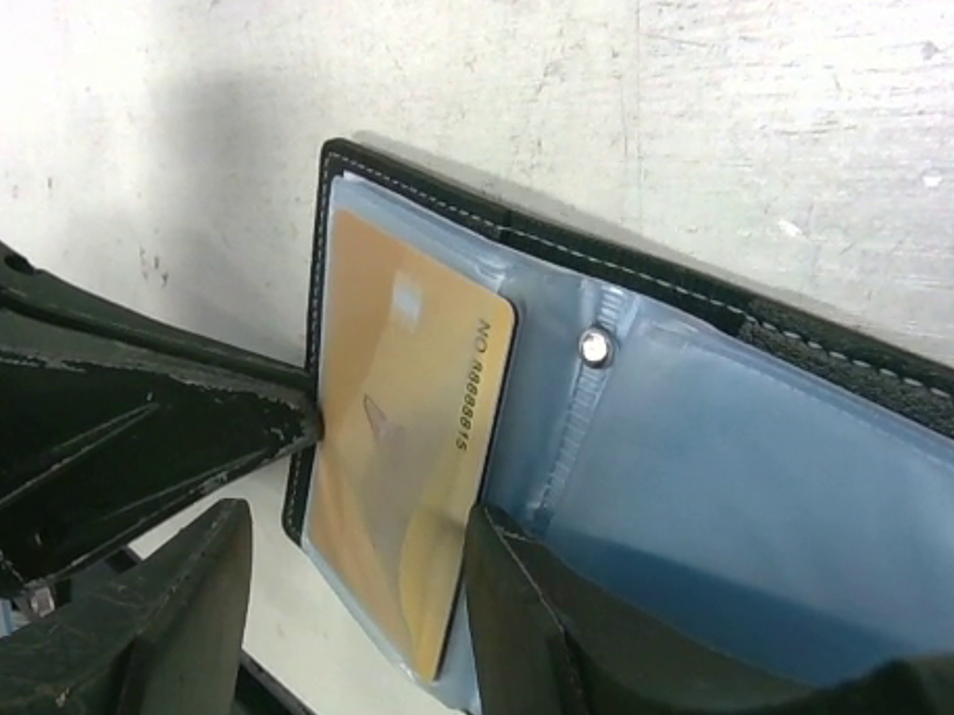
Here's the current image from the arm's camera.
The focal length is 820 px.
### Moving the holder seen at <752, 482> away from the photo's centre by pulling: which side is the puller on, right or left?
right

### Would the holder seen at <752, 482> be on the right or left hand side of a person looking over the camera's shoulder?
right

